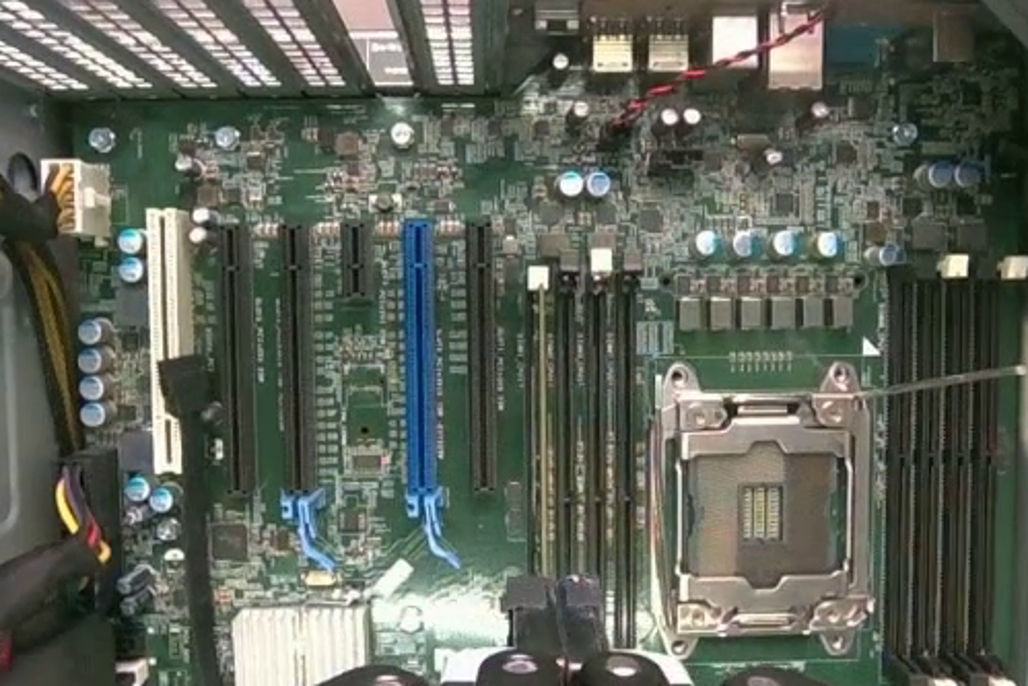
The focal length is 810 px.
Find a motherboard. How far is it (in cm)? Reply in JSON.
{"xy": [514, 336], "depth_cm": 27.5}
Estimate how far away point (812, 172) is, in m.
0.276
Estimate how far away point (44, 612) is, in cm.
23.8
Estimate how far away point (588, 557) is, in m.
0.277
